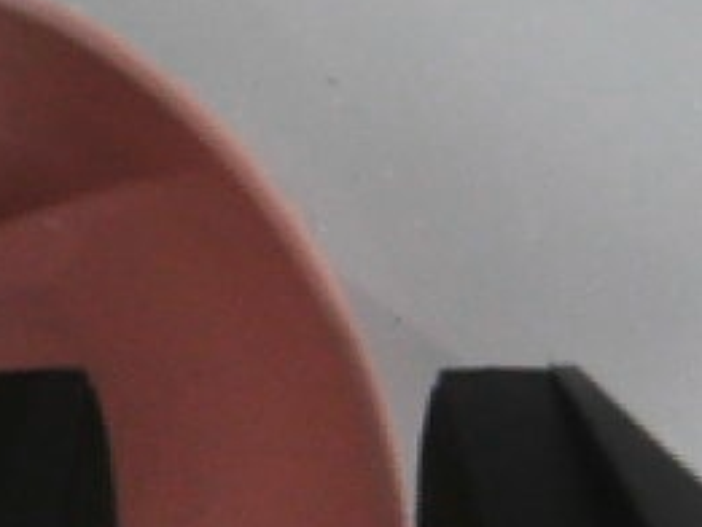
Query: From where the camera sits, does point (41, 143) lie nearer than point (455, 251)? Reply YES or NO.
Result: YES.
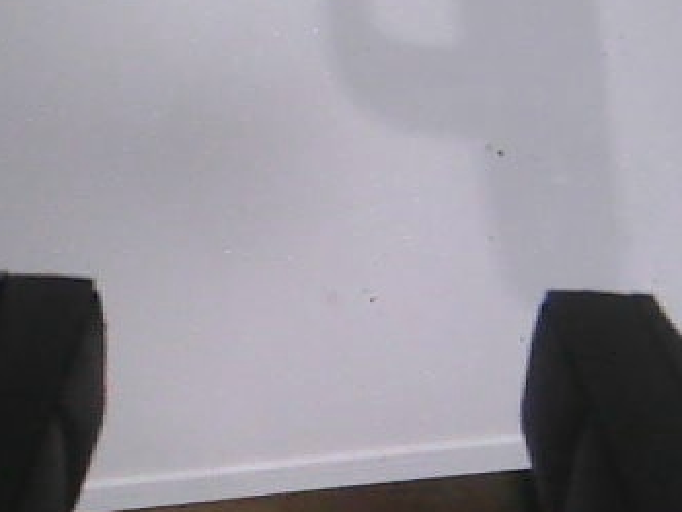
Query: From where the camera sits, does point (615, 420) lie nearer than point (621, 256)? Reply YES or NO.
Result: YES.
